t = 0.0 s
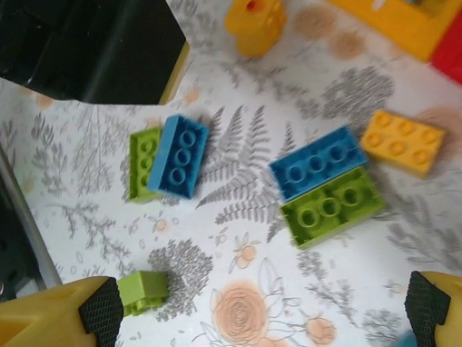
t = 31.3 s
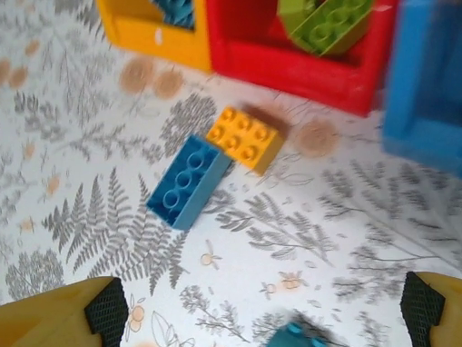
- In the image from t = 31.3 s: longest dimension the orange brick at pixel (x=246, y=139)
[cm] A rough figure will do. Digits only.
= 5
